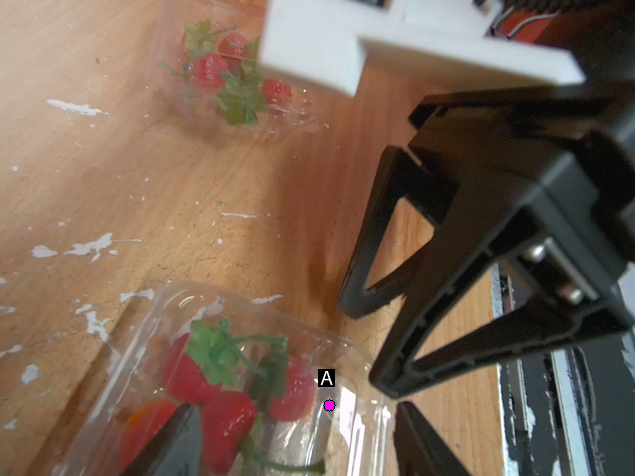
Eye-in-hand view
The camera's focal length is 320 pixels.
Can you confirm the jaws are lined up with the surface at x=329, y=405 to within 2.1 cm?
No.
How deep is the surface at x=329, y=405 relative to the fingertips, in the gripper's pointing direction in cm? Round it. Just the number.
4
